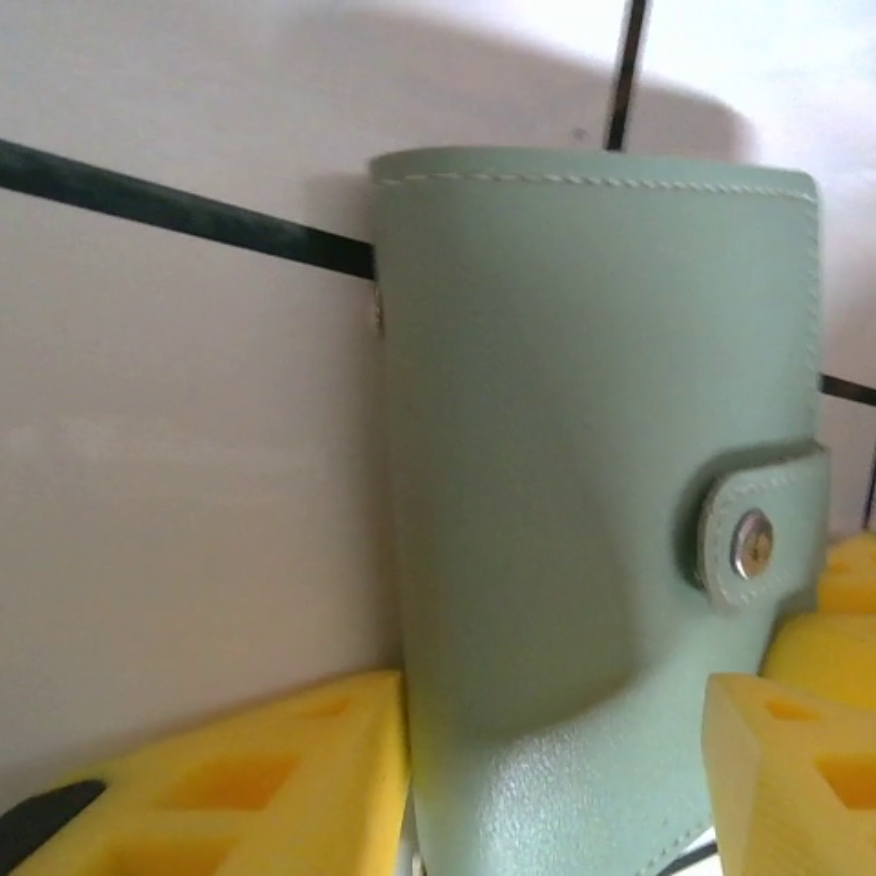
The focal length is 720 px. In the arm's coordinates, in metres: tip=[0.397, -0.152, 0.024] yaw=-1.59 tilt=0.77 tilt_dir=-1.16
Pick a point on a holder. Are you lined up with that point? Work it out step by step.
Holder: at (586, 457)
Spot straight below the gripper: (558, 705)
Offset right in the picture ≈ 0.000 m
Offset up in the picture ≈ 0.034 m
Picture right, in the arm's axes = (cos(yaw), sin(yaw)) = (cos(-1.59), sin(-1.59)) = (-0.019, -1.000)
Picture up, in the arm's axes = (-sin(yaw), cos(yaw)) = (1.000, -0.019)
Move = offset right · picture right + offset up · picture up = 0.000 · (-0.019, -1.000) + 0.034 · (1.000, -0.019) = (0.034, -0.001) m
Goal = tip + move = (0.397, -0.152) + (0.034, -0.001) = (0.431, -0.153) m
Length of the move = √(0.034² + (-0.001)²) = 0.034 m
Lined up (within 0.02 m)? 0.034 ≥ 0.02, so no
